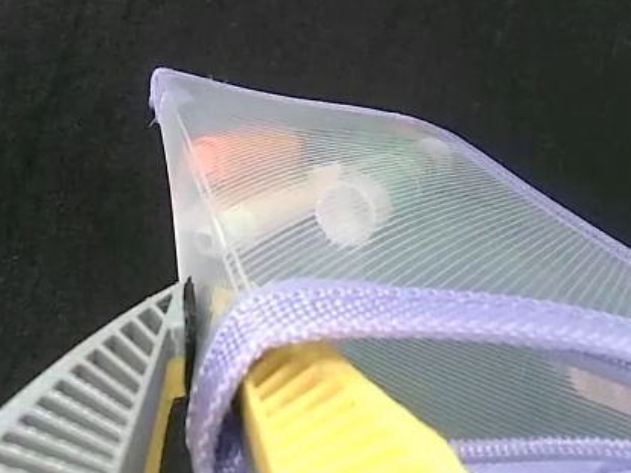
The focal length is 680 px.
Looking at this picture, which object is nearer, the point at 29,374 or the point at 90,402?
the point at 90,402

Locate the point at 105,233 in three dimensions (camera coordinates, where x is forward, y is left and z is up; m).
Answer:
(0.252, 0.078, 0.001)

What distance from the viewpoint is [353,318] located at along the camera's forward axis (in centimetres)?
11.3

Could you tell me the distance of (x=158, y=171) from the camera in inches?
10.14

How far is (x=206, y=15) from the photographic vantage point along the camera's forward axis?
26.6 cm

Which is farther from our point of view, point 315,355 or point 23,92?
point 23,92

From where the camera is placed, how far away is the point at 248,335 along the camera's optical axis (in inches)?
4.26

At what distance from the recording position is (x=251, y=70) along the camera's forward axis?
26.7 centimetres

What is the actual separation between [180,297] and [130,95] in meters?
0.14

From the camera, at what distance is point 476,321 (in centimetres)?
11.9

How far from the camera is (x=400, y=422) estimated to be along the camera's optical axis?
96 millimetres

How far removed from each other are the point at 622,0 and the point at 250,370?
0.27 meters

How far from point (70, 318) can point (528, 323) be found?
6.97 inches

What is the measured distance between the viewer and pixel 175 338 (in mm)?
123

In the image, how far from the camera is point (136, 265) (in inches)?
9.95

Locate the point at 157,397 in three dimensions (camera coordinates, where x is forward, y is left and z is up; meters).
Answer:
(0.109, 0.025, -0.025)

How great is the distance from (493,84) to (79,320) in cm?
18.8

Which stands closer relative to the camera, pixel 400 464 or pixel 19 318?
pixel 400 464

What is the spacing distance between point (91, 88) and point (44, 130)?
23 millimetres

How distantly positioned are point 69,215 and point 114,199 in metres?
0.02

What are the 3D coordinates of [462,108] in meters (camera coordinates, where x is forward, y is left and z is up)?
(0.282, -0.060, 0.052)
